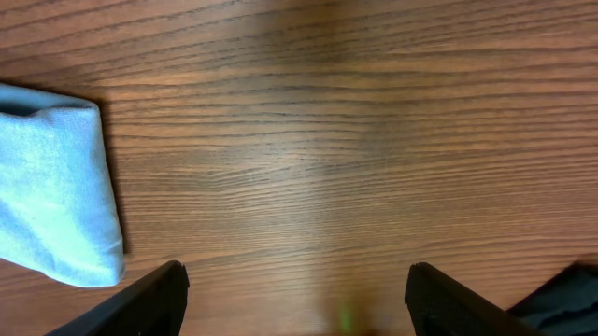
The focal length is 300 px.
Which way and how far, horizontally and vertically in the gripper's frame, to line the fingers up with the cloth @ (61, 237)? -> 16.9 cm to the left, 6.4 cm down
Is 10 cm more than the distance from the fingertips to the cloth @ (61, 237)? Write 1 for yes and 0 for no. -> 0
